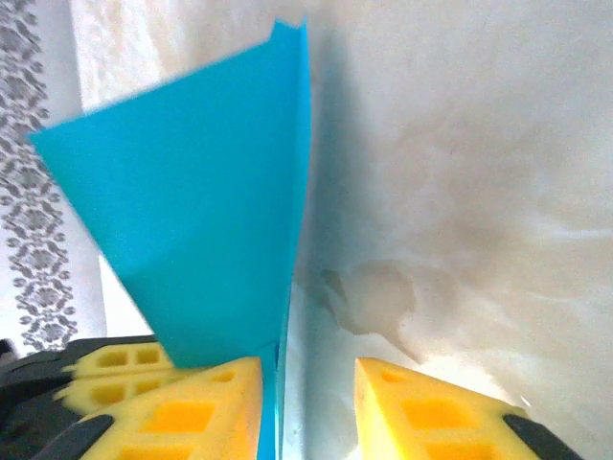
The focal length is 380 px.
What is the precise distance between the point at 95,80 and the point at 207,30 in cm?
30.0

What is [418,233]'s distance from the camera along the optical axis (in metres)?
0.103

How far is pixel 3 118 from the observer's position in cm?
49.2

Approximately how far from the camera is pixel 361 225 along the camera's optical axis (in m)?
0.119

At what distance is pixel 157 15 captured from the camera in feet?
0.777

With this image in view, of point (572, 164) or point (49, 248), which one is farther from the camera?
point (49, 248)

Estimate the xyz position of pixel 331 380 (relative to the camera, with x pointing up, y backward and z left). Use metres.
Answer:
(-0.055, -0.142, -0.010)

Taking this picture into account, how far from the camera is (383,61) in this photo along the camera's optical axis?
0.104 meters

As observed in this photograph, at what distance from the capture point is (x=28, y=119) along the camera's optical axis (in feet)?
1.663

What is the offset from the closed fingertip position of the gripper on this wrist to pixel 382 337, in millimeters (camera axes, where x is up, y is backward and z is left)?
(3, -25, -23)

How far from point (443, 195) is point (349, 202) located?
0.034 metres

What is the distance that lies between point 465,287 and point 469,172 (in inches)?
1.11

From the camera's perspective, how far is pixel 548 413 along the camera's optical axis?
81 mm

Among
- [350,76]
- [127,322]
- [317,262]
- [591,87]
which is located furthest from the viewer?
[127,322]

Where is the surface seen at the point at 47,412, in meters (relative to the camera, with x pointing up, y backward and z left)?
(-0.054, -0.114, 0.079)

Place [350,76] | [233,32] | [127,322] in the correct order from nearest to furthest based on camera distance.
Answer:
[350,76] < [233,32] < [127,322]

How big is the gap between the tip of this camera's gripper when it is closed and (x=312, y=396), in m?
0.067

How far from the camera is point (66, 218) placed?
551mm

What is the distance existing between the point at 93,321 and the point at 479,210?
0.653 metres

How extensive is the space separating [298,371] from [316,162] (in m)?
0.088

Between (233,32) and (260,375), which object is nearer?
(260,375)

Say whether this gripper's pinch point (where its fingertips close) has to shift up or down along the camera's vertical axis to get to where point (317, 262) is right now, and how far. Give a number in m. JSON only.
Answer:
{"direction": "up", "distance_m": 0.025}

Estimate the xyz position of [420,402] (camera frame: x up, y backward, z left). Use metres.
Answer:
(-0.031, -0.070, -0.021)

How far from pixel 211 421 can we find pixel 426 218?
2.76 inches

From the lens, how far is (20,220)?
1.708 feet

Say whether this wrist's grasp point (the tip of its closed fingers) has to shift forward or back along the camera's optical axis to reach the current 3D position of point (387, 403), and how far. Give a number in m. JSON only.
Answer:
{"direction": "back", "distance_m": 0.026}

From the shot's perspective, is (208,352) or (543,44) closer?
(543,44)
